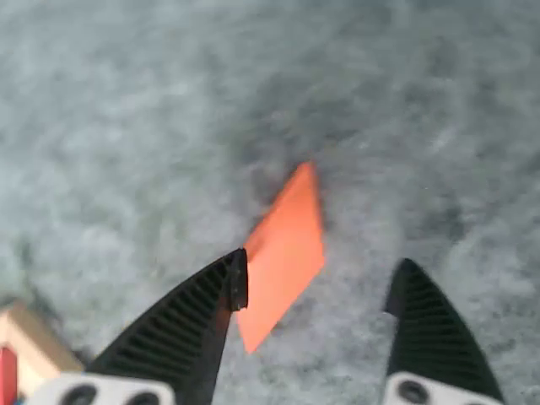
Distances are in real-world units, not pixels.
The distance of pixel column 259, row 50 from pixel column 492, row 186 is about 9 cm.
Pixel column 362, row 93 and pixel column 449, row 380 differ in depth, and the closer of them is pixel column 449, row 380.
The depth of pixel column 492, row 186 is 12 cm.
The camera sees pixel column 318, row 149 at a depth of 12 cm.
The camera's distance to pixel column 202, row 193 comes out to 13 cm.
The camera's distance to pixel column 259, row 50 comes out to 11 cm.
